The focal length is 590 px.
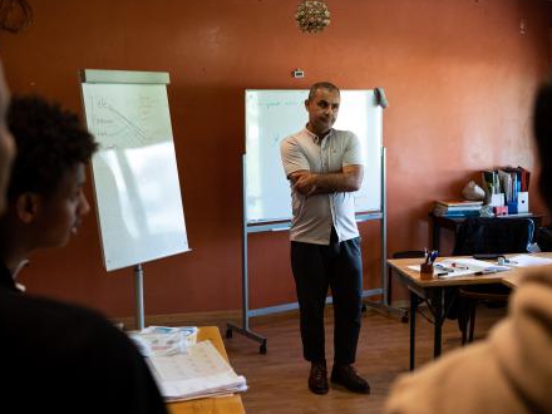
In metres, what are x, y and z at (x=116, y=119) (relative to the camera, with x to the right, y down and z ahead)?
(-0.90, -0.49, 3.31)

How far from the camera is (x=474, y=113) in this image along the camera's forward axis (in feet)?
17.2

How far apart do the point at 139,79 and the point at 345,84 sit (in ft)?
6.31

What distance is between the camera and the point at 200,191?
14.6ft

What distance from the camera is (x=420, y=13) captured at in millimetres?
4948

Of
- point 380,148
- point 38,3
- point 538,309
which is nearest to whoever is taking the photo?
point 538,309

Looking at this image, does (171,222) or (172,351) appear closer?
(172,351)

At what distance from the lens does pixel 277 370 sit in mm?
3748

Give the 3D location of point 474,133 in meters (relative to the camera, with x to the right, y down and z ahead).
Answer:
(1.79, -0.66, 5.24)

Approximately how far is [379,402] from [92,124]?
7.18 feet

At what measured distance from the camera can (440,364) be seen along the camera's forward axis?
58 centimetres

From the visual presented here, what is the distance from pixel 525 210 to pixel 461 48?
1527mm

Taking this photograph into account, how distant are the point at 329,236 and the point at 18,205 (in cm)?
232

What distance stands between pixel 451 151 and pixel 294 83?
5.20 ft

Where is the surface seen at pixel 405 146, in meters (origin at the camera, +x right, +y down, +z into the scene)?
(1.12, -0.53, 5.03)

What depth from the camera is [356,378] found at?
3.37 m

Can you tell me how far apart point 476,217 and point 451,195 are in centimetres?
85

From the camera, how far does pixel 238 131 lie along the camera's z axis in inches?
177

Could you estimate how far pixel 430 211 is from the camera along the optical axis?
16.8 ft

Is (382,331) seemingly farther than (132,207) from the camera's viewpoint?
Yes

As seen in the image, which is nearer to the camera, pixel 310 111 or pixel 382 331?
pixel 310 111

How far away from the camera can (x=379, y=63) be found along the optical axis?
4864mm

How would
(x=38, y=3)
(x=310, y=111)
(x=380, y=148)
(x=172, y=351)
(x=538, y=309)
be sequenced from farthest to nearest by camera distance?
(x=380, y=148)
(x=38, y=3)
(x=310, y=111)
(x=172, y=351)
(x=538, y=309)
